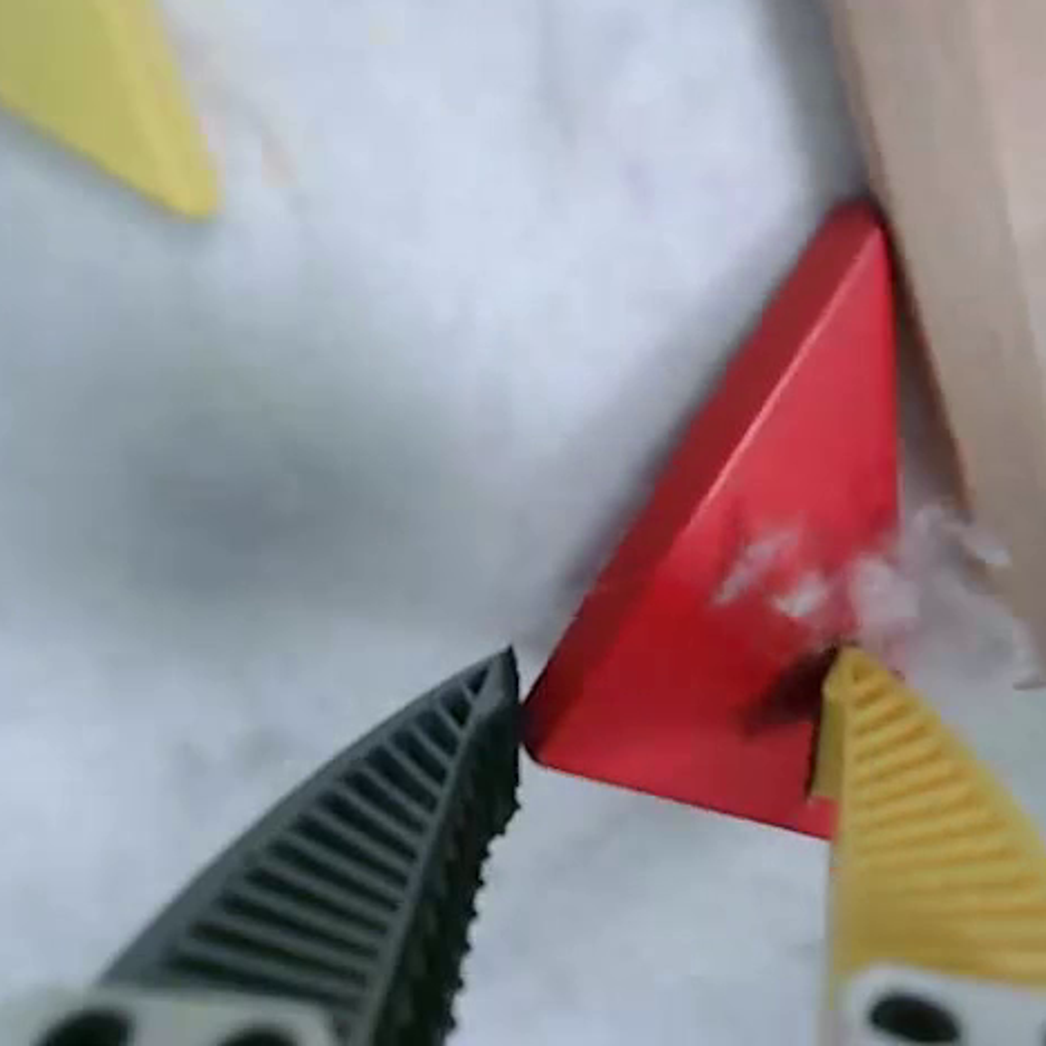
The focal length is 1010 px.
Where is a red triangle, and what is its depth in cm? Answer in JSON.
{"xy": [660, 693], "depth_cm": 11.8}
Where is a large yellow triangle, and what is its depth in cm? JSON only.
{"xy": [70, 50], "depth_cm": 8.9}
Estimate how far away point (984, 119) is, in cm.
9.8
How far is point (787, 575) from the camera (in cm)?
11.5
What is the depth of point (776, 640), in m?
0.119
